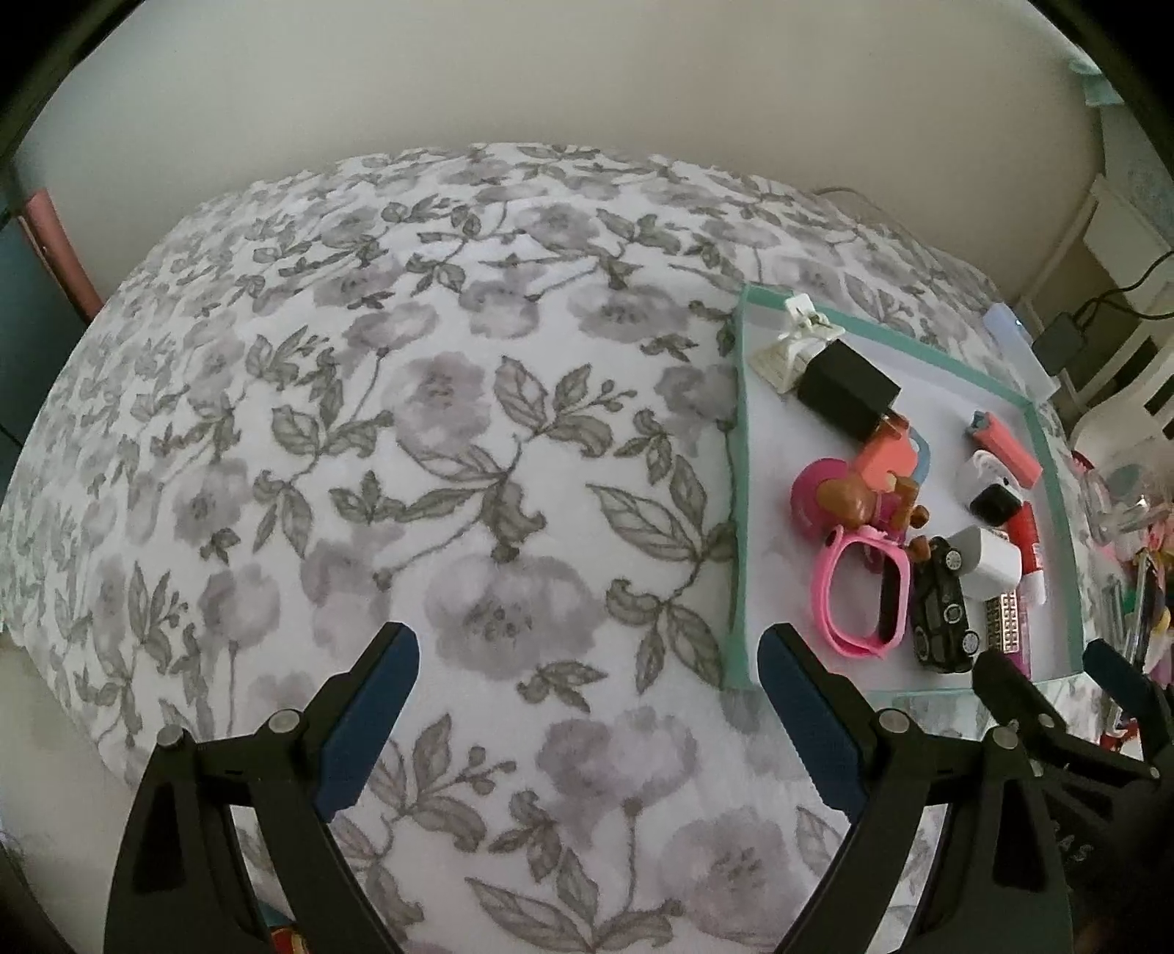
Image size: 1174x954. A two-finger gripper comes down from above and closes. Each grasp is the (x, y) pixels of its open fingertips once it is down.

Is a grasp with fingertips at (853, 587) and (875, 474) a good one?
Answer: Yes

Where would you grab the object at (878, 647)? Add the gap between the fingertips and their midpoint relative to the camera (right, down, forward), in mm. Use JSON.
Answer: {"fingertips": [[792, 542], [911, 608]], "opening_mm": 78, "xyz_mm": [130, 35, 186]}

